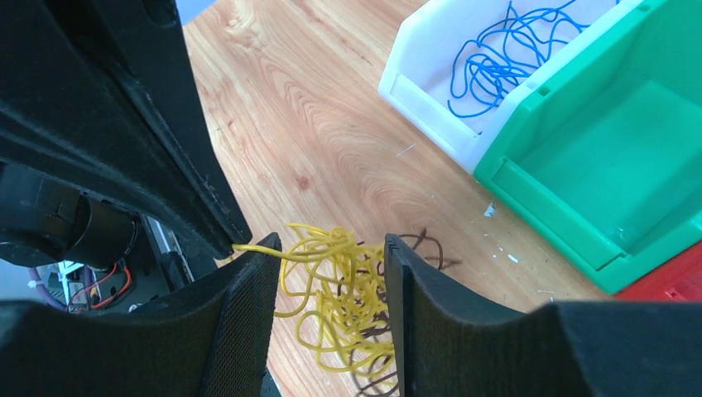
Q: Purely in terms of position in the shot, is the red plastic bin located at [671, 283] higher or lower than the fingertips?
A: Lower
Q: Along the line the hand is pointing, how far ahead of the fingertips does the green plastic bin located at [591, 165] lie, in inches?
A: 4.7 in
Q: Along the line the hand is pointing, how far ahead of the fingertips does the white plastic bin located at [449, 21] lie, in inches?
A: 9.3 in
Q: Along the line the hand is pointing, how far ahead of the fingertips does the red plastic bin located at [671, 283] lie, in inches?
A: 0.4 in
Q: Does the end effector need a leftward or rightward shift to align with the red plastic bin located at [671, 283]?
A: Right
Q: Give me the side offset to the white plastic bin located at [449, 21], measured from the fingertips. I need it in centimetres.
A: 9.4 cm right
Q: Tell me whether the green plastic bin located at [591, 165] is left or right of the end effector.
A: Right
